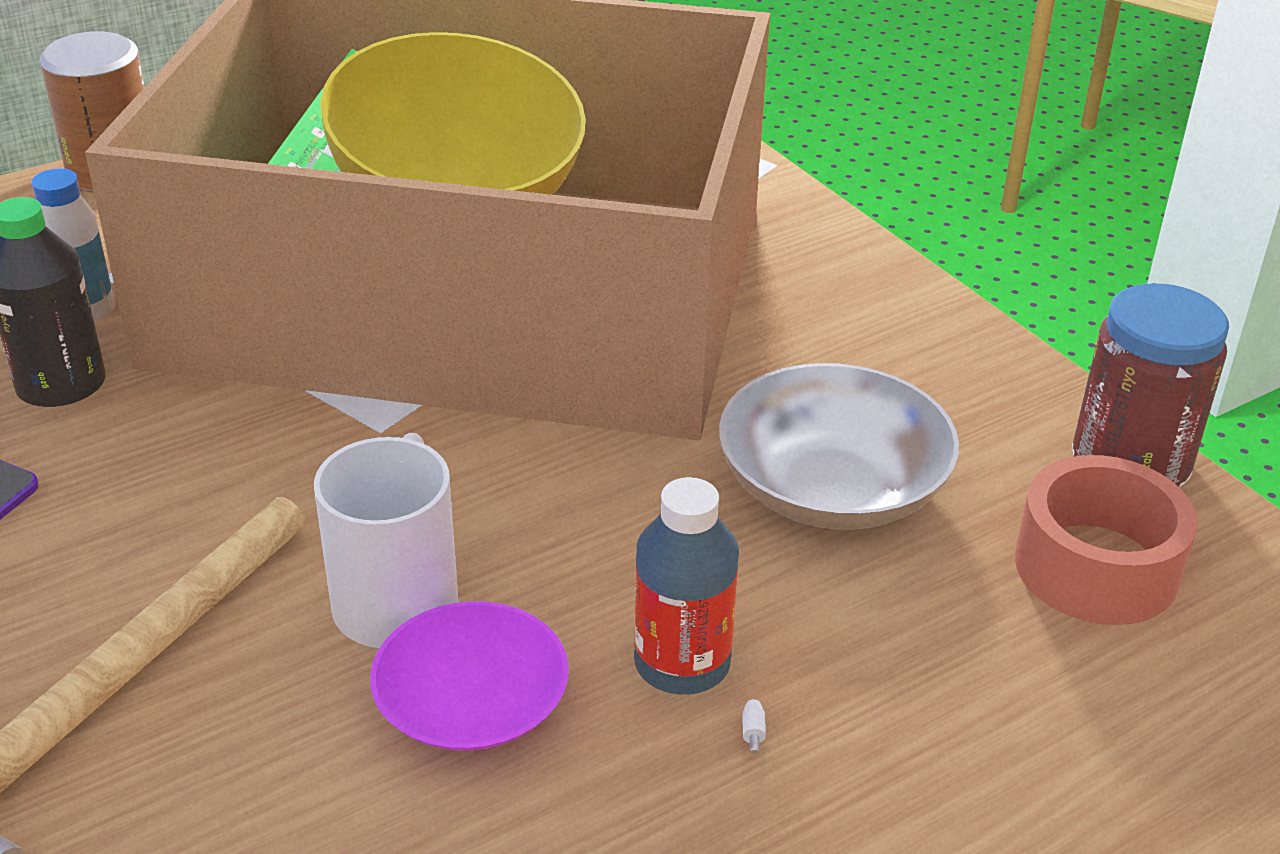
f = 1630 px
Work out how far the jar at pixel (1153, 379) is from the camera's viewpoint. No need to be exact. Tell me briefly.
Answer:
About 39 inches.
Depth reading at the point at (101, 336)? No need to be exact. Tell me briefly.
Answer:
Looks like 46 inches.
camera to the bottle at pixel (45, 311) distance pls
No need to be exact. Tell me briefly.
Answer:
Close to 42 inches.
